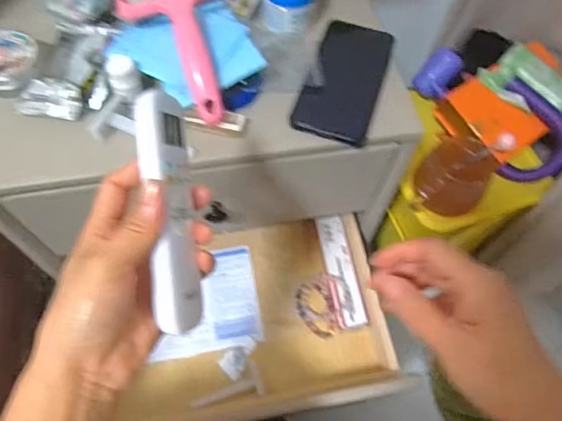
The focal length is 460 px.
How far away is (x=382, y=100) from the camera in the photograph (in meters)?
0.490

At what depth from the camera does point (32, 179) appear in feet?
1.496

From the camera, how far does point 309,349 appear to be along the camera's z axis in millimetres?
621

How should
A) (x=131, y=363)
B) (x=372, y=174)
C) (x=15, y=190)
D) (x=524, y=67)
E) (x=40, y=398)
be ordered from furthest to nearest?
1. (x=524, y=67)
2. (x=372, y=174)
3. (x=15, y=190)
4. (x=131, y=363)
5. (x=40, y=398)

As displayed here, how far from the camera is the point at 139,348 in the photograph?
263mm

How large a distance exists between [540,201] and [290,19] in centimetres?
43.9

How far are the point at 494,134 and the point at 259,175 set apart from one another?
322 mm

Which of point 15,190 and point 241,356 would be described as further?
point 241,356

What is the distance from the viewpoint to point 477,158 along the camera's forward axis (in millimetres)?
607

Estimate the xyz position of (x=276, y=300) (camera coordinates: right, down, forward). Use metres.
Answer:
(-0.007, 0.127, 0.649)

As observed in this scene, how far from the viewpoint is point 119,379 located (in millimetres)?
250

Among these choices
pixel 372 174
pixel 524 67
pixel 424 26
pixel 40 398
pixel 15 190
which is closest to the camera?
pixel 40 398

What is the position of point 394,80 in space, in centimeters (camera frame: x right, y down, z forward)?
(12.4, -14.2, 49.9)

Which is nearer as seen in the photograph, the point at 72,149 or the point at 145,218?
the point at 145,218

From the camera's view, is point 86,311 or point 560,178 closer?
point 86,311

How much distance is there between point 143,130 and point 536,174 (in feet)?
1.911

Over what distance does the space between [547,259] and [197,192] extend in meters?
0.595

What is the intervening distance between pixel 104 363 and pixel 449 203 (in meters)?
0.499

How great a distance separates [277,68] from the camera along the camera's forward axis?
483 millimetres

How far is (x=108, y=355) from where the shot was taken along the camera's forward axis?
244mm

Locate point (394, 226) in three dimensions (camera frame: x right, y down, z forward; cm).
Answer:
(17.6, 2.5, 71.0)

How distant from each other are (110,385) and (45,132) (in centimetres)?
33.0

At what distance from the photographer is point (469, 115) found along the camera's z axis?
2.050 feet
